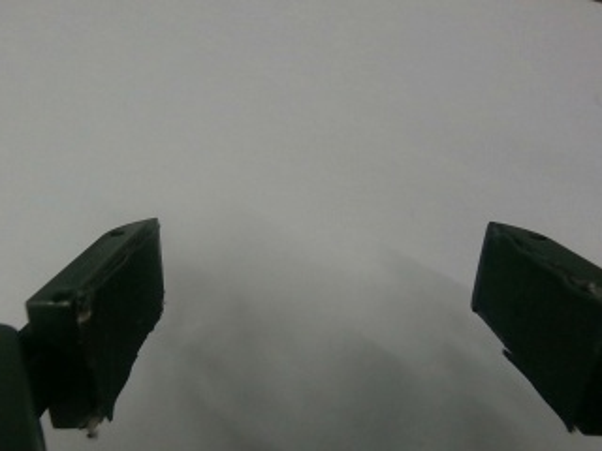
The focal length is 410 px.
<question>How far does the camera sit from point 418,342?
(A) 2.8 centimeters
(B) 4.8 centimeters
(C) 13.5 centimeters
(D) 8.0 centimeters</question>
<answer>C</answer>
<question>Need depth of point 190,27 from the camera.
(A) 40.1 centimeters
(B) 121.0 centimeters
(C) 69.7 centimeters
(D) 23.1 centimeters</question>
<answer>D</answer>
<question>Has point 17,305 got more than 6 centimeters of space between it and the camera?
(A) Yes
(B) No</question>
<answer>A</answer>
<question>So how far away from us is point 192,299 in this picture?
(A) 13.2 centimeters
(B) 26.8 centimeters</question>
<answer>A</answer>
